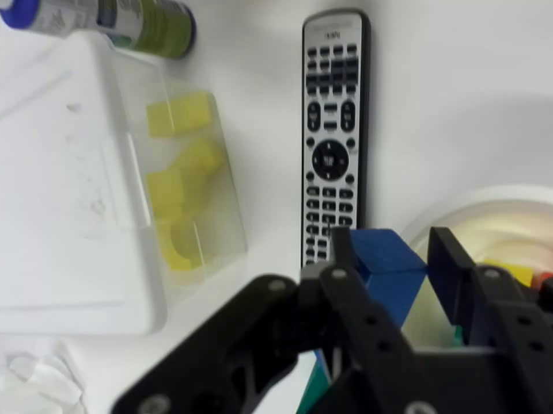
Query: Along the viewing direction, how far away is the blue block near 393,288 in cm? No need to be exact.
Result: 16 cm
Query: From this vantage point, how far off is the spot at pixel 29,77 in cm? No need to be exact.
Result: 31 cm
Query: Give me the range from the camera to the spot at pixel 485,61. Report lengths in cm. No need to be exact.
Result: 25 cm
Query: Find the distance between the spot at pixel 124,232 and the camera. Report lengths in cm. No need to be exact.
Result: 28 cm
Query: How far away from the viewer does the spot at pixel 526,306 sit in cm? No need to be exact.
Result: 10 cm
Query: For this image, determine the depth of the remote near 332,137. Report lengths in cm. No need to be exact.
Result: 29 cm
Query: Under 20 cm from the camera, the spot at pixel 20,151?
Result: No
